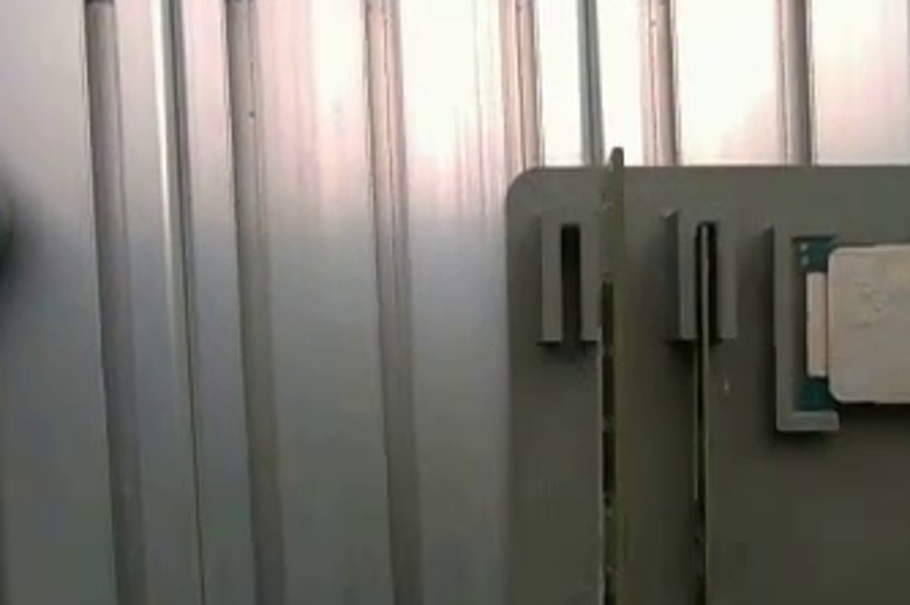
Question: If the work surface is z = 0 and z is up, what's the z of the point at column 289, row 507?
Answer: 0.0 centimetres

